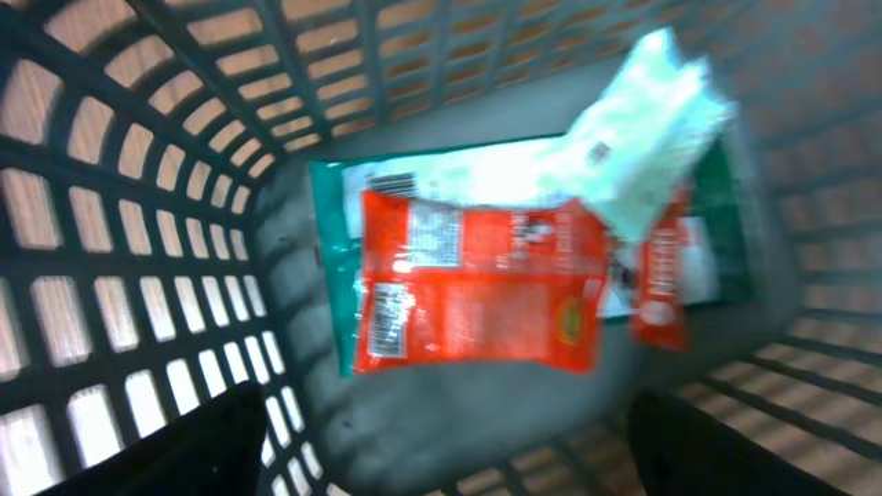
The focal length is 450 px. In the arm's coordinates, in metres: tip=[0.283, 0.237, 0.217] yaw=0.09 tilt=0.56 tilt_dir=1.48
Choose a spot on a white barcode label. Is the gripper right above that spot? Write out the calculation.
White barcode label: pixel (390, 294)
Going straight down, the gripper lands at: (409, 334)
Error right in the image ~ -0.012 m
Error up in the image ~ 0.023 m
Image right, in the arm's axes = (cos(yaw), sin(yaw)) = (cos(0.09), sin(0.09)) = (0.996, 0.090)
Image up, in the arm's axes = (-sin(yaw), cos(yaw)) = (-0.090, 0.996)
Move = error right * image right + error up * image up = -0.012 * (0.996, 0.090) + 0.023 * (-0.090, 0.996) = (-0.014, 0.022) m
Goal = tip + move = (0.283, 0.237) + (-0.014, 0.022) = (0.269, 0.259) m
Distance to move = sqrt((-0.014)**2 + 0.022**2) = 0.026 m
Lined up (within 0.02 m)? 0.026 >= 0.02, so no
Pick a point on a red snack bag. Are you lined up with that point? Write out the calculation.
Red snack bag: pixel (485, 276)
Going straight down, the gripper lands at: (409, 334)
Error right in the image ~ 0.043 m
Error up in the image ~ 0.033 m
Image right, in the arm's axes = (cos(yaw), sin(yaw)) = (cos(0.09), sin(0.09)) = (0.996, 0.090)
Image up, in the arm's axes = (-sin(yaw), cos(yaw)) = (-0.090, 0.996)
Move = error right * image right + error up * image up = 0.043 * (0.996, 0.090) + 0.033 * (-0.090, 0.996) = (0.040, 0.037) m
Goal = tip + move = (0.283, 0.237) + (0.040, 0.037) = (0.323, 0.274) m
Distance to move = sqrt(0.040**2 + 0.037**2) = 0.054 m
Lined up (within 0.02 m)? 0.054 >= 0.02, so no
